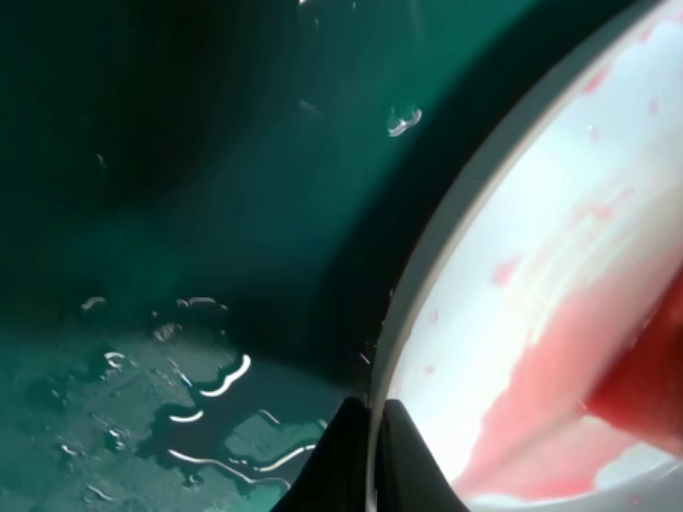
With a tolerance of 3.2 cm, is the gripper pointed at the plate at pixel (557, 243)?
No
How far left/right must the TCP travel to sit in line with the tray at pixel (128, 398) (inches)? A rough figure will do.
2 in to the left
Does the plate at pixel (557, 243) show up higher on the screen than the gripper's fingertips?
Yes
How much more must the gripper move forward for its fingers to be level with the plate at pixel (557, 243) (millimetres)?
16 mm
